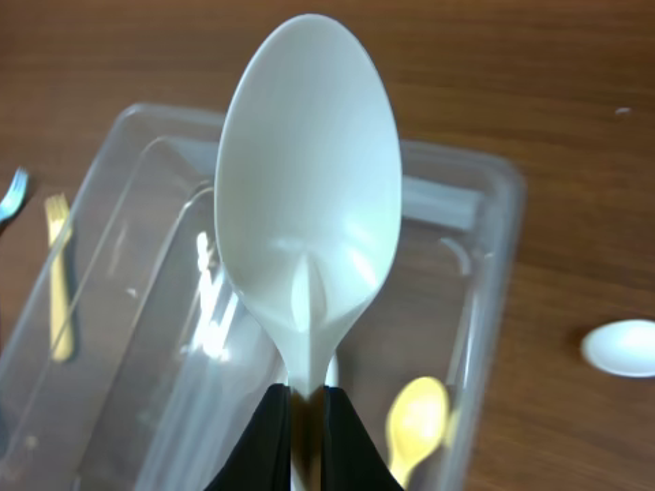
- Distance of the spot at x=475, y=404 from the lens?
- 29.1 centimeters
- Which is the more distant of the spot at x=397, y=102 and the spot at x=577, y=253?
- the spot at x=397, y=102
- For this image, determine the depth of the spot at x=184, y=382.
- 34.1 centimeters
